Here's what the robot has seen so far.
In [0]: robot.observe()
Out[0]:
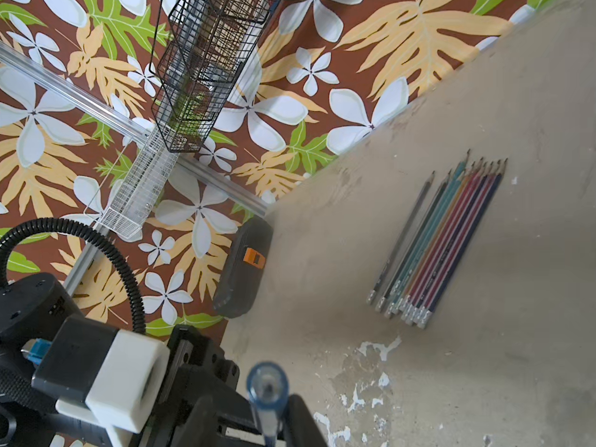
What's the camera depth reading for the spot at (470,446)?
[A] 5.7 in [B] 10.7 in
B

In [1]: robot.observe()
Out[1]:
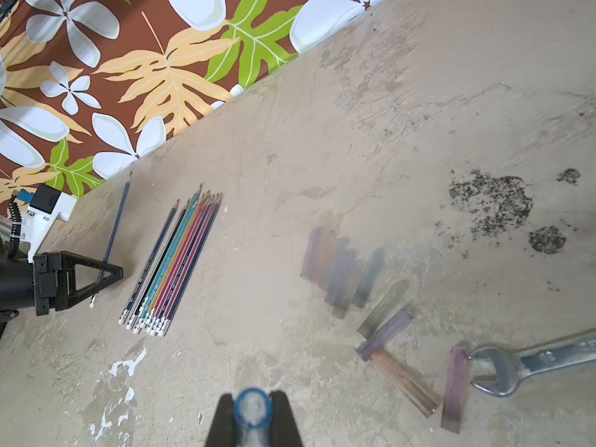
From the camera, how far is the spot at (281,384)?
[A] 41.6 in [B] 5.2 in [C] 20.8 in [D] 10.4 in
D

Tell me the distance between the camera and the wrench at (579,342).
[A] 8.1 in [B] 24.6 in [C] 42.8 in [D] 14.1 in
A

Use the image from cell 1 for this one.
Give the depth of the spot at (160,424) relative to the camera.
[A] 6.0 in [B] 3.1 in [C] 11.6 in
C

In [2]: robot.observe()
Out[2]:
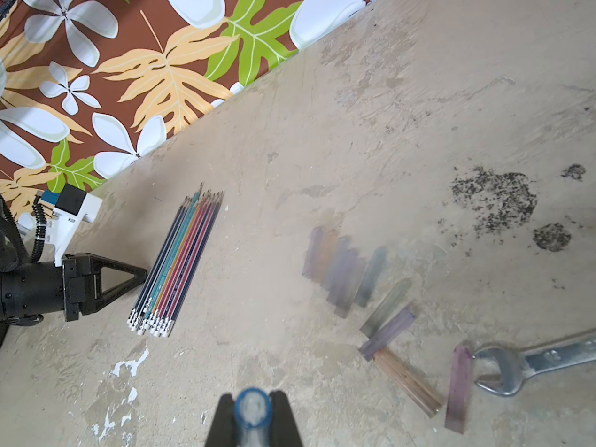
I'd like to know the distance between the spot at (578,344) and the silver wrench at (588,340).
0.2 in

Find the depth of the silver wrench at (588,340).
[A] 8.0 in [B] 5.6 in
A

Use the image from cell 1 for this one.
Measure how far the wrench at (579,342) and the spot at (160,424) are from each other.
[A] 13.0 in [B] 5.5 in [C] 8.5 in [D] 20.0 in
A

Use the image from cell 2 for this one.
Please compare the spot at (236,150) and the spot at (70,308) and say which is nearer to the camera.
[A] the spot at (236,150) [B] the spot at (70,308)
B

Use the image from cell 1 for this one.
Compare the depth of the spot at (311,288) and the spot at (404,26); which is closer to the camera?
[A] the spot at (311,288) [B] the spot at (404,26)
A

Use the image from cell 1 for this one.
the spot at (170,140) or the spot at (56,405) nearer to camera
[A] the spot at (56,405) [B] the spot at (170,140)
A

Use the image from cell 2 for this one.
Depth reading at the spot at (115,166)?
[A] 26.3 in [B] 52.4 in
A

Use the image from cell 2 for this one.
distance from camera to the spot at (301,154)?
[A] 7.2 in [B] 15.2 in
B

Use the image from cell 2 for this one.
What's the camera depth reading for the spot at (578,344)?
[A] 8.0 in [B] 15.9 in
A

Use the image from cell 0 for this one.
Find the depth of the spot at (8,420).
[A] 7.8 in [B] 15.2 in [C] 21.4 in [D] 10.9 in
A

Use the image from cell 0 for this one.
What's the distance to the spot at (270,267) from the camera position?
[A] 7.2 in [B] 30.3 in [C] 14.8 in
B

